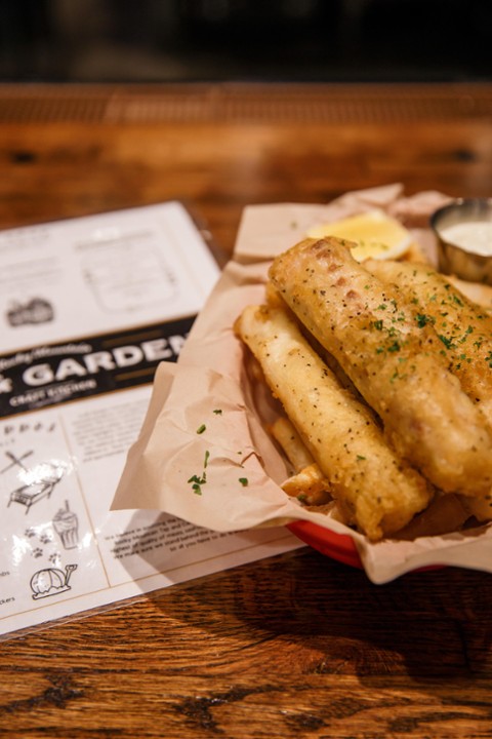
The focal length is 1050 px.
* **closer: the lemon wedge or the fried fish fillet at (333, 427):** The fried fish fillet.
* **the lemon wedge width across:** 2.9 centimetres.
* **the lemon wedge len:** 6.0 centimetres.
